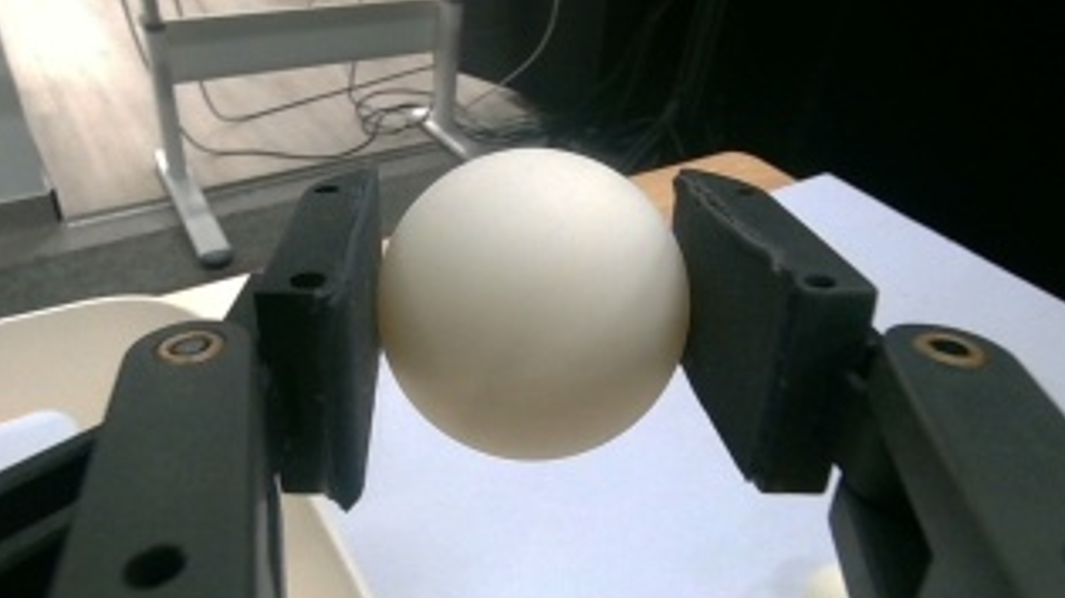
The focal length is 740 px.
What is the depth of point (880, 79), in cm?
137.4
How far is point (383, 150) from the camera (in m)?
2.129
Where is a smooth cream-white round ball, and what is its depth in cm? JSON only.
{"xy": [532, 268], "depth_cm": 9.8}
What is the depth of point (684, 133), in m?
1.671
